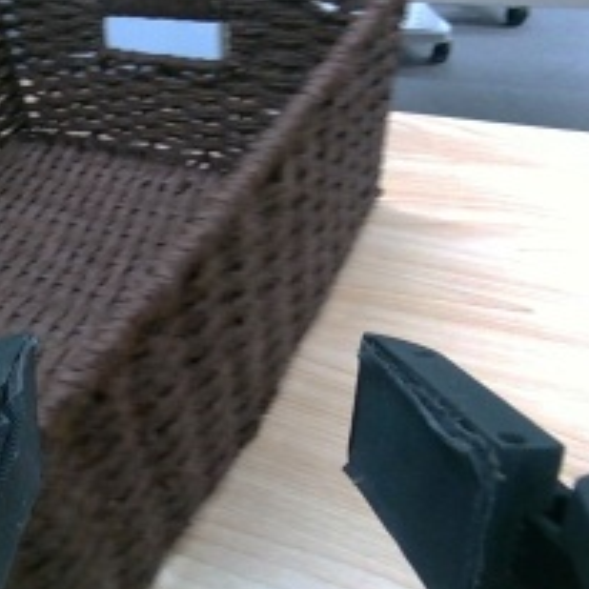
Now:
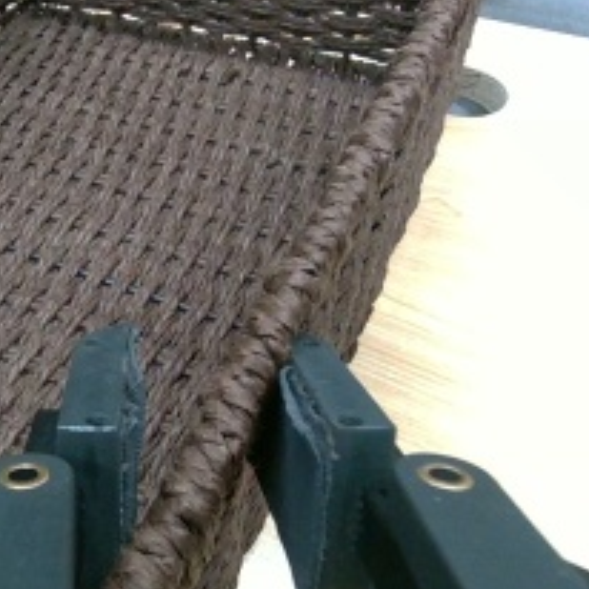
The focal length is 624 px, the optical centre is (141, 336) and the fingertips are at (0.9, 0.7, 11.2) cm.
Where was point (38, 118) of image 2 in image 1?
[17, 227]
